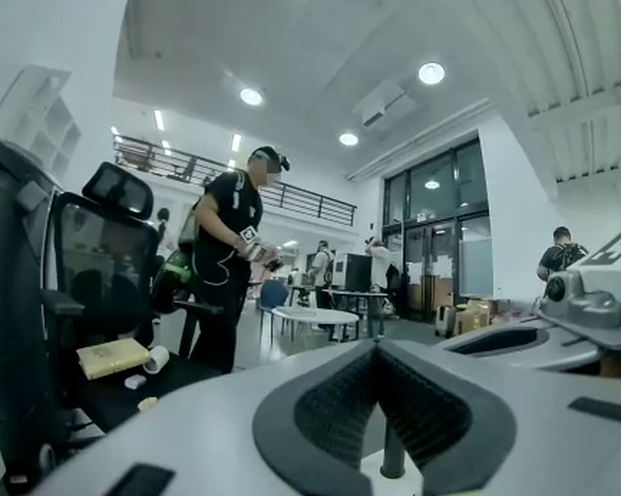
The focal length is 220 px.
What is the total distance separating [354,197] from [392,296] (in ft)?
11.47

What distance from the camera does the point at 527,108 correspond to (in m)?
1.10

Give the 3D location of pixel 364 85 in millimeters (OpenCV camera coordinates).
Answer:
(1089, -3843, 4206)

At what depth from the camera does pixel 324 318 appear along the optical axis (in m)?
1.14

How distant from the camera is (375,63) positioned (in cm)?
358.9

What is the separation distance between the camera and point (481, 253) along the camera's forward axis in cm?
342.1

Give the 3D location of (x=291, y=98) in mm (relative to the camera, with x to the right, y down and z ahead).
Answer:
(-654, -3828, 4995)

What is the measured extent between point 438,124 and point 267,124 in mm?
4660

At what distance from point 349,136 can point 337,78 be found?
5.167ft

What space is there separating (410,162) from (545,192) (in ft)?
12.00

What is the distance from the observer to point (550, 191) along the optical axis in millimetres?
1835

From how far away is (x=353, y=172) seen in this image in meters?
6.80

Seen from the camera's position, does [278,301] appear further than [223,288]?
Yes

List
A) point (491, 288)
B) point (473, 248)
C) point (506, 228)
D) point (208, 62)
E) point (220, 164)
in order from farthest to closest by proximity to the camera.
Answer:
point (220, 164) → point (208, 62) → point (473, 248) → point (491, 288) → point (506, 228)

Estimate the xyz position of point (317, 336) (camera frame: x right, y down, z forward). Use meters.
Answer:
(0.071, 1.309, 3.148)

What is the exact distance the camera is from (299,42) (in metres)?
3.50

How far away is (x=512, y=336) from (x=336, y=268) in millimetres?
2691

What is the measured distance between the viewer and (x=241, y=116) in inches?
221.07

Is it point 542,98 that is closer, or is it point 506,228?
point 542,98

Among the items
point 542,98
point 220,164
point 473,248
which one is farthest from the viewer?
point 220,164

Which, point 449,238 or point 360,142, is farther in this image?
point 360,142

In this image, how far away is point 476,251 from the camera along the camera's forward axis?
3.51 metres

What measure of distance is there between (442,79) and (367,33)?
6.125ft
